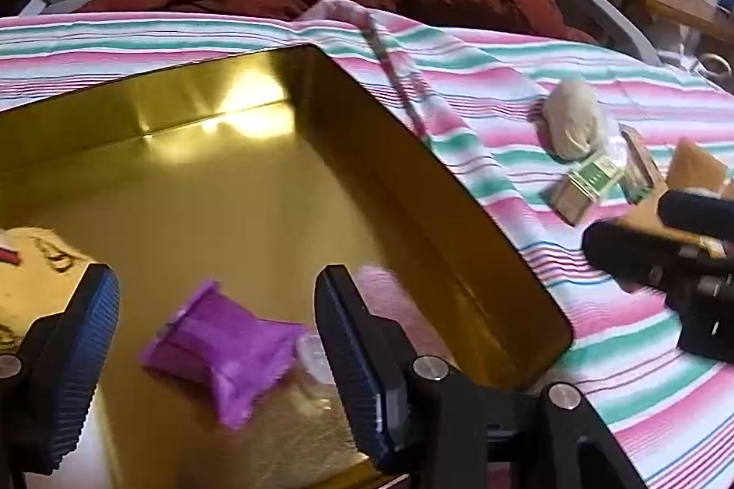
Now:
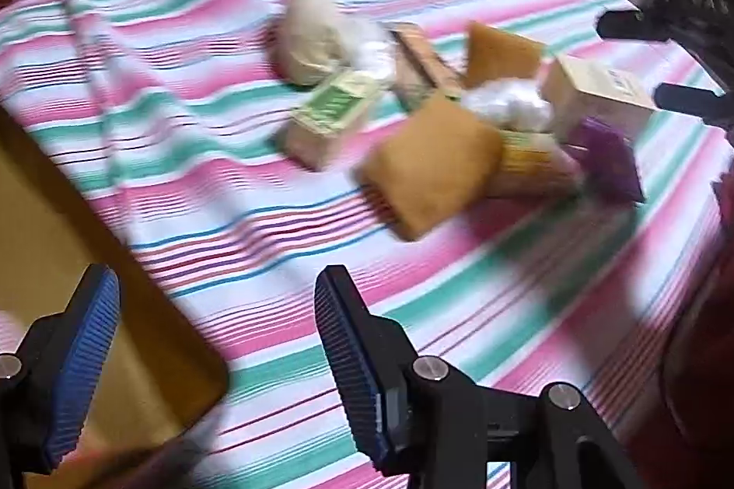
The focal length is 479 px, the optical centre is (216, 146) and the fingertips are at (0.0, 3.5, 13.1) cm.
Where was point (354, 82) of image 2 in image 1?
[605, 164]
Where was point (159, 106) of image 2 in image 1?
[471, 144]
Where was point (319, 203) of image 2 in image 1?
[576, 249]
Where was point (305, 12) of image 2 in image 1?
[577, 100]
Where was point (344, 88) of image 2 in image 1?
[599, 166]
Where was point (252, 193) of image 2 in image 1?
[538, 229]
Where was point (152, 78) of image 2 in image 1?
[461, 121]
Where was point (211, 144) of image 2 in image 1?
[510, 185]
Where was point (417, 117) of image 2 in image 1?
[639, 205]
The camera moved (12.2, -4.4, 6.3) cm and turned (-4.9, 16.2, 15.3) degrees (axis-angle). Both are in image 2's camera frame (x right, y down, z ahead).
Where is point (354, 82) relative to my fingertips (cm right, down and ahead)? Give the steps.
Match in image 1: (605, 164)
Lens distortion: too large to triangulate
Depth ~ 30.2 cm
Right of the camera ~ 9.0 cm
Down from the camera ~ -4.2 cm
From the fingertips = (right, down, depth) - fingertips = (9.0, -4.2, 30.2) - (0.0, 3.5, 13.1) = (9.0, -7.7, 17.1) cm
Between the fingers? no
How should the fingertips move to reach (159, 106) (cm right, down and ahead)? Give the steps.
Match in image 1: (471, 144)
Lens distortion: too large to triangulate
Depth ~ 30.0 cm
Right of the camera = (x - centre x) * depth / focal length = (159 - 216) * 30.0 / 479 = -3.6 cm
Down from the camera = (y - centre y) * depth / focal length = (106 - 146) * 30.0 / 479 = -2.5 cm
From the fingertips = (right, down, depth) - fingertips = (-3.6, -2.5, 30.0) - (0.0, 3.5, 13.1) = (-3.6, -6.0, 16.9) cm
Between the fingers? no
